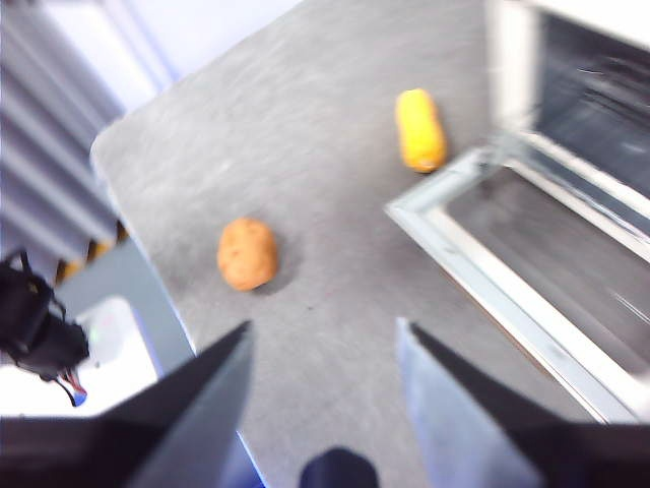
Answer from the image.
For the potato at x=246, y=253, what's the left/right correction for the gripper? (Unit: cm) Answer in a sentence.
That's 9 cm to the left.
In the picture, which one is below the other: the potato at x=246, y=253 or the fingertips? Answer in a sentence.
In the picture, the fingertips are below the potato at x=246, y=253.
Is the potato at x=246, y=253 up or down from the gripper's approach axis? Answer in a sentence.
Move down.
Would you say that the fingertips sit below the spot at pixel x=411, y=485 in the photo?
No.
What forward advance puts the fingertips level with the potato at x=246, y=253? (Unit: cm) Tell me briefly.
33 cm in the pointing direction.
